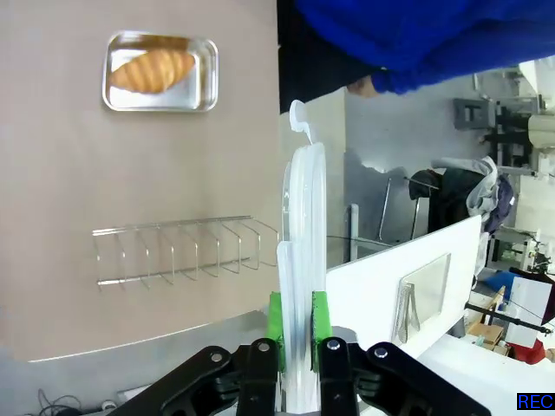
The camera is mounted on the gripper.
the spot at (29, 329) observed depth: 39.6 cm.
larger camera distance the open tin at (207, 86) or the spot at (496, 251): The spot at (496, 251).
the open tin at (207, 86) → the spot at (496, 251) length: 393.8 cm.
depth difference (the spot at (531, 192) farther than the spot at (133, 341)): 335.7 cm.
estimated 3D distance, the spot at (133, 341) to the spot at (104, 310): 8.4 cm.
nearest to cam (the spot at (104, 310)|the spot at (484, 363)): The spot at (104, 310).
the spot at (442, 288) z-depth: 122.5 cm.
